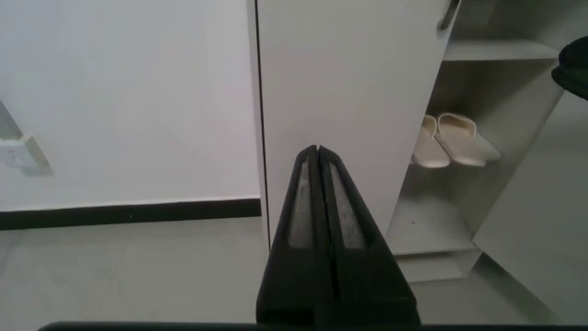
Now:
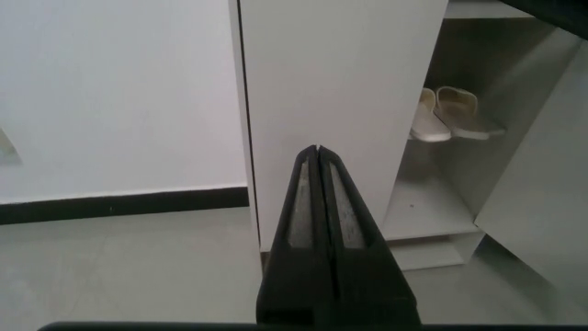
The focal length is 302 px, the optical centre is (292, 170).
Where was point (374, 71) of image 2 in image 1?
[379, 109]
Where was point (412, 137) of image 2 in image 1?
[413, 161]
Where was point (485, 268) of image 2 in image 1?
[483, 282]
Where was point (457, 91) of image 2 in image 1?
[458, 118]
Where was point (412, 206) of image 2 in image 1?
[413, 222]
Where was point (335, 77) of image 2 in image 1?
[345, 115]
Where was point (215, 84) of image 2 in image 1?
[233, 105]
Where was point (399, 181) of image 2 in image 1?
[403, 197]
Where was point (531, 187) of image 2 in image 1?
[524, 211]
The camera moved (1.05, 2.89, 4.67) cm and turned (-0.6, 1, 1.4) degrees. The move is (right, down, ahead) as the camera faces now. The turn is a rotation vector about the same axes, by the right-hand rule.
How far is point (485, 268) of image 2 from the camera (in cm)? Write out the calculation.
In image 1: (483, 282)
Lens distortion: small
With the camera's turn undone = (483, 282) rotated by (0.6, -1, -1.4) degrees = (478, 273)
Shift in x = 478 − 485 = -7 px, too small to triangulate
Depth by eye ≈ 67.8 cm
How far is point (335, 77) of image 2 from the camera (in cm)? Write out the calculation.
In image 1: (345, 115)
Lens distortion: small
With the camera's turn undone = (345, 115) rotated by (0.6, -1, -1.4) degrees = (338, 111)
Shift in y = 111 − 77 = 34 px
Pixels from centre = 111 − 170 = -59 px
Depth = (focal length × move down − pixels from centre × move ahead) / shift = (302 × 2.89 − (-59) × 4.67) / 34 = (872.78 − (-275.53)) / 34 = 1148.31 / 34 = 33.8 cm
